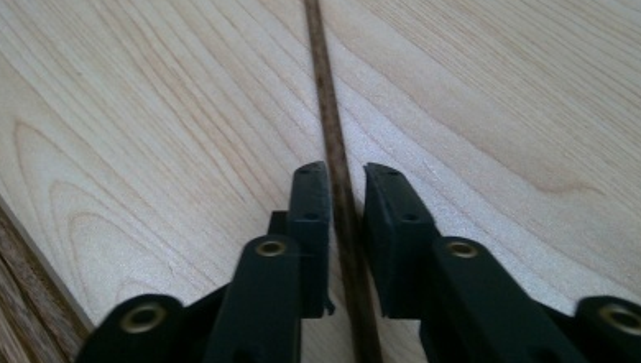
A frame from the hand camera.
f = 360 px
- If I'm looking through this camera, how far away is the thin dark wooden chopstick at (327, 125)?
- 0.125 meters
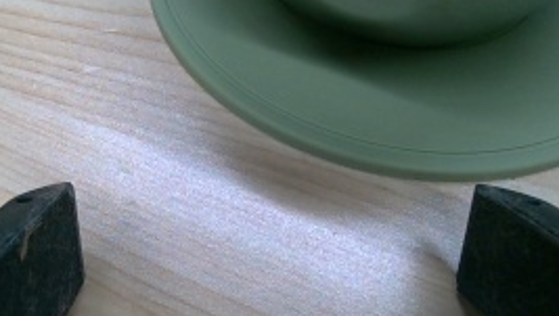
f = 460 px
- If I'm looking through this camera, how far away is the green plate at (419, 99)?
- 0.123 meters
